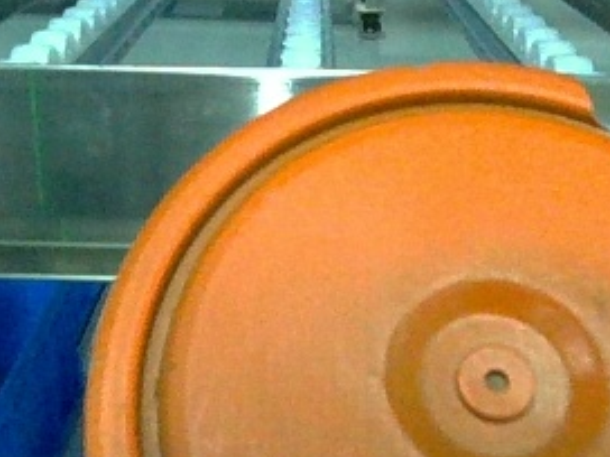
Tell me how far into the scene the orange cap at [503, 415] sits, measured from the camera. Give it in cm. 7.1 cm from the camera.
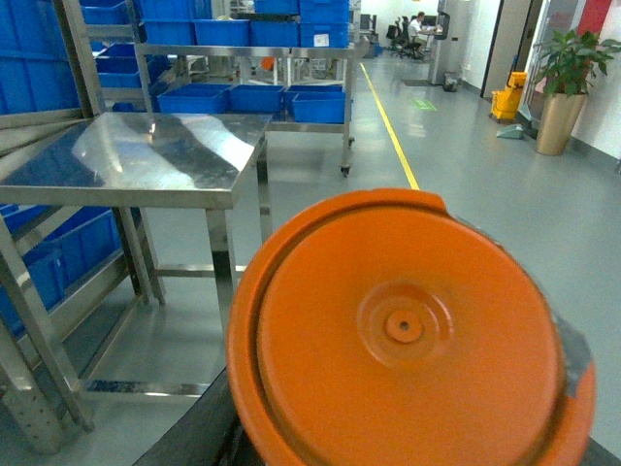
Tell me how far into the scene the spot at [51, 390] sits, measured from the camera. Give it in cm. 123.2 cm from the camera.
